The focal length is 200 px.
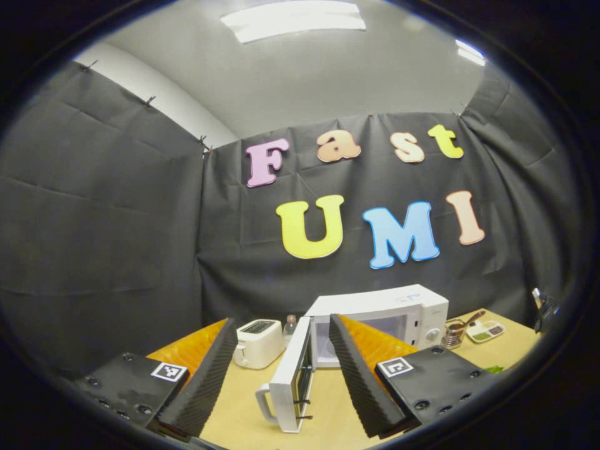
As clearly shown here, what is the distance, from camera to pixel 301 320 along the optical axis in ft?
1.645

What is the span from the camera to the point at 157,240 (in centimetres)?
77.1

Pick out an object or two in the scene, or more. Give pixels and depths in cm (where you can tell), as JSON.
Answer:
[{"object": "wooden table", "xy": [242, 412]}, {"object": "white microwave", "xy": [380, 306], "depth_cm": 50.7}, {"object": "white toaster", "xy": [258, 342], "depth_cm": 54.8}, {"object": "small bottle", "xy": [289, 326], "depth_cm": 63.4}]

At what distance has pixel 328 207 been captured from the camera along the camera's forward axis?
0.978 metres

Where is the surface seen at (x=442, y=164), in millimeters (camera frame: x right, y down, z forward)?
(845, -403, 903)

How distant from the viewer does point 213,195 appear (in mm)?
1132

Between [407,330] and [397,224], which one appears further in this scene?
[397,224]

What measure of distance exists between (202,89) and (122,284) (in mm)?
2630

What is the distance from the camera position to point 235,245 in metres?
1.019

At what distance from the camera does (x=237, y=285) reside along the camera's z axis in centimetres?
95.3

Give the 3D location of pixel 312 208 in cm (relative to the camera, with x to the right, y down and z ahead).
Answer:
(6.5, -9.5, 100.1)

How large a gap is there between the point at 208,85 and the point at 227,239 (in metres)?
2.326

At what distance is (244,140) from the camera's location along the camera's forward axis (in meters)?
1.316

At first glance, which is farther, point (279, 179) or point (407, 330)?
point (279, 179)

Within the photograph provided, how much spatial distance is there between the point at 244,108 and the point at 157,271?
2.579m

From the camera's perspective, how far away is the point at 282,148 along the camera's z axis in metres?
1.179

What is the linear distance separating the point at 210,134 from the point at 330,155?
1.893 metres

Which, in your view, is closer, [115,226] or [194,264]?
[115,226]
